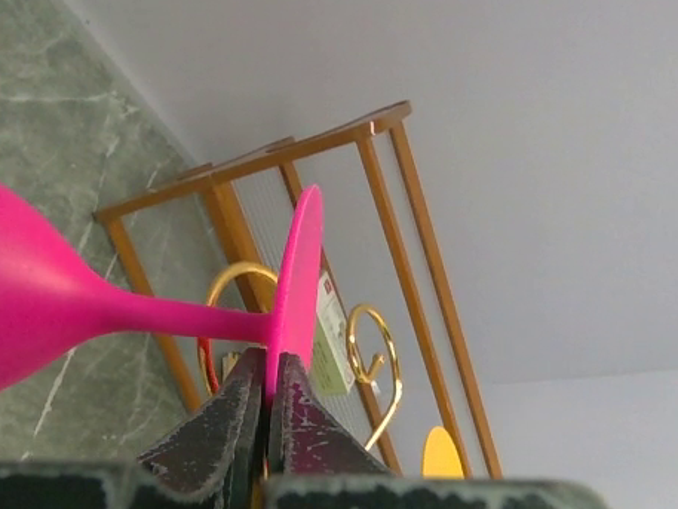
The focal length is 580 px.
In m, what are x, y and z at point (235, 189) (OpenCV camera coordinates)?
(-0.100, -0.062, 0.556)

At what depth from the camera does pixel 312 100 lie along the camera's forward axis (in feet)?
2.159

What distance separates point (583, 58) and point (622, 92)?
0.193ft

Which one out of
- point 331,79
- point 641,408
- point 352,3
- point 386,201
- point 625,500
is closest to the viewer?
point 386,201

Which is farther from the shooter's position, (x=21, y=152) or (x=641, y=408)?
(x=641, y=408)

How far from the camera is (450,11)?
56.2 cm

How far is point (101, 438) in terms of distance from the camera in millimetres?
511

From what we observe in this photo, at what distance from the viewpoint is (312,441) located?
0.086m

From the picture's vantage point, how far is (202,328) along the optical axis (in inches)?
5.73

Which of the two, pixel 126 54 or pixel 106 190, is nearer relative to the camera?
pixel 106 190

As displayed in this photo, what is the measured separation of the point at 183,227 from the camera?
2.226ft

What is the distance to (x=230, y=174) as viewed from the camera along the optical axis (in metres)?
0.480

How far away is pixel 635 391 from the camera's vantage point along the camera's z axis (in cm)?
92.6

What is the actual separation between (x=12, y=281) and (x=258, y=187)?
454 millimetres

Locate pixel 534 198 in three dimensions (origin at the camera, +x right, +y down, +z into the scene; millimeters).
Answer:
(234, -67, 719)

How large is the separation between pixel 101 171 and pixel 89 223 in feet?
0.203

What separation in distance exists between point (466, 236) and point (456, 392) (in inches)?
10.84

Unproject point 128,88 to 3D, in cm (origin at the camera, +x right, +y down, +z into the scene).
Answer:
(-23.5, -18.5, 64.4)

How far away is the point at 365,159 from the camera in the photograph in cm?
44.3

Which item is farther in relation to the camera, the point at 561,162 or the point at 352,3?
the point at 561,162

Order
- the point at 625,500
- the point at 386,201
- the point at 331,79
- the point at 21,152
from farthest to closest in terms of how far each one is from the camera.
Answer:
the point at 625,500, the point at 331,79, the point at 21,152, the point at 386,201

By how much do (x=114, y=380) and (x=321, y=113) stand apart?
1.200 feet

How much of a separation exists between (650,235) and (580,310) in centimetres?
16.3
